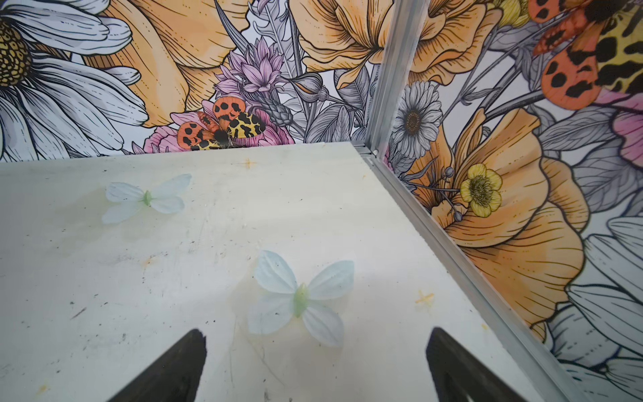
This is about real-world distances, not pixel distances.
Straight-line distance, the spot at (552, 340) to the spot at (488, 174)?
About 182 mm.
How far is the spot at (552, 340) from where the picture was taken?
About 242 mm.
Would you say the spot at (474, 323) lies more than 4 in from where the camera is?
Yes.
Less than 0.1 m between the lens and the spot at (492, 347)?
No.
